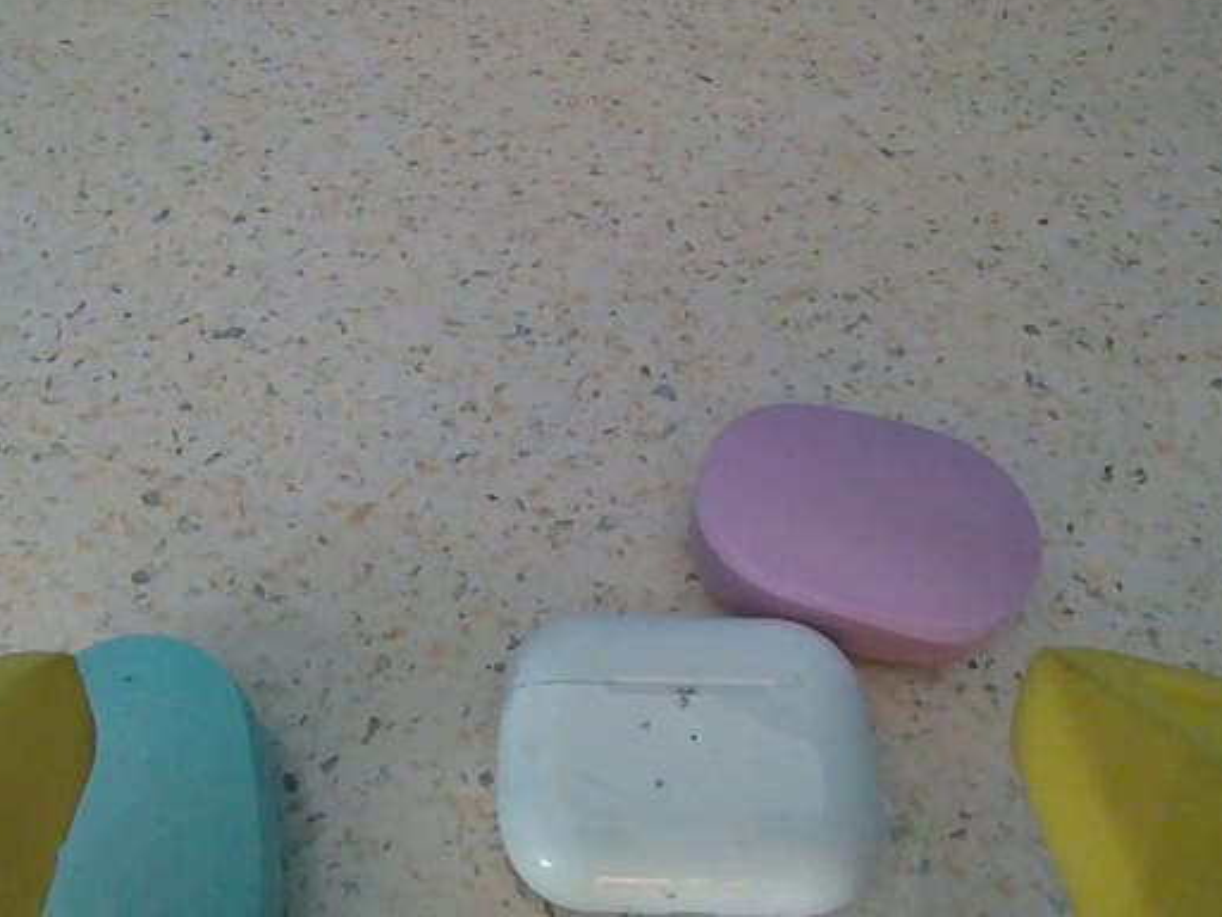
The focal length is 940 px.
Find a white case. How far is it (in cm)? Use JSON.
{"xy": [688, 762], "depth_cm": 14.0}
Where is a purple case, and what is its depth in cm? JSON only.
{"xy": [867, 531], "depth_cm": 16.0}
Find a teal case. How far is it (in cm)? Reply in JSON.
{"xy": [173, 798], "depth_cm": 13.5}
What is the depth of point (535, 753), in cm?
14.3
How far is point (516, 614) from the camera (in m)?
0.176
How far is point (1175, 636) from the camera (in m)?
0.174
